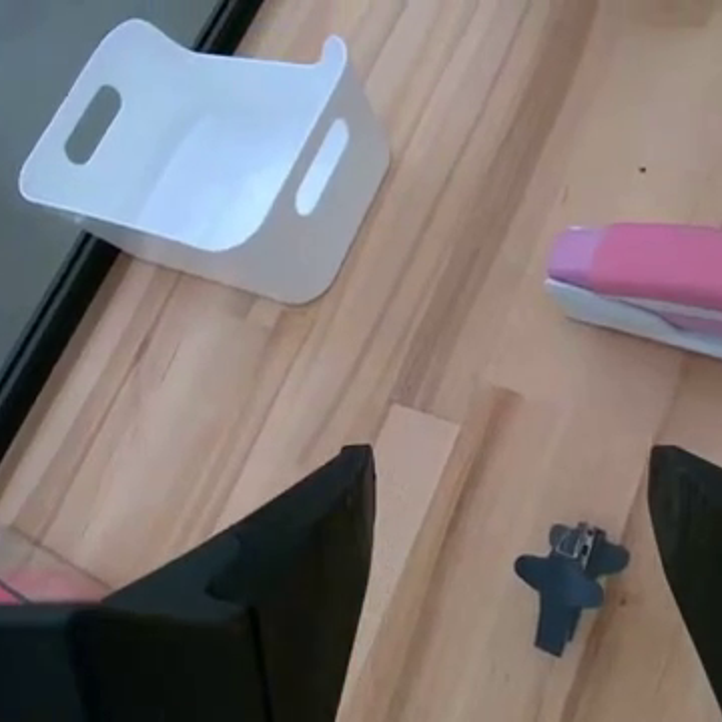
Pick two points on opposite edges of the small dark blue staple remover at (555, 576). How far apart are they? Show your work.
Physical span ~ 3.4 cm
Opposite edges: (527, 554), (596, 609)
Span in the image = sqrt((596 - 527)**2 + (609 - 554)**2) = 88 px
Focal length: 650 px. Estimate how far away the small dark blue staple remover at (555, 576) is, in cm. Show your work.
Depth = focal length * physical span / span in the image = 650 * 3.4 / 88 = 25.1 cm
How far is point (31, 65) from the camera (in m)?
2.144
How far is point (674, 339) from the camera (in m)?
0.311
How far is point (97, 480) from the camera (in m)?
0.398
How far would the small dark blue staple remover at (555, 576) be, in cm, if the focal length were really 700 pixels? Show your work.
Depth = focal length * physical span / span in the image = 700 * 3.4 / 88 = 27.0 cm
